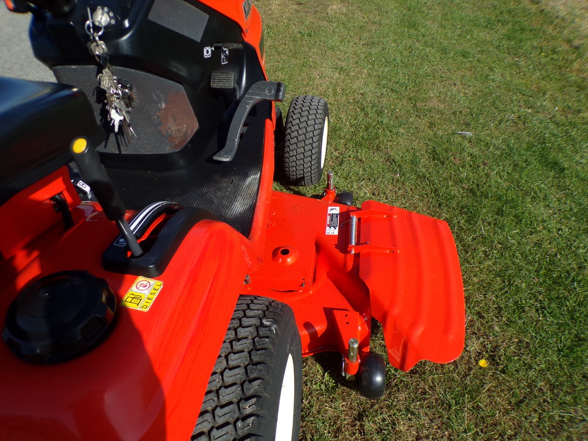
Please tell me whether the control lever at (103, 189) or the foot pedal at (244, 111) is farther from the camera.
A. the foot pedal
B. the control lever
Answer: A
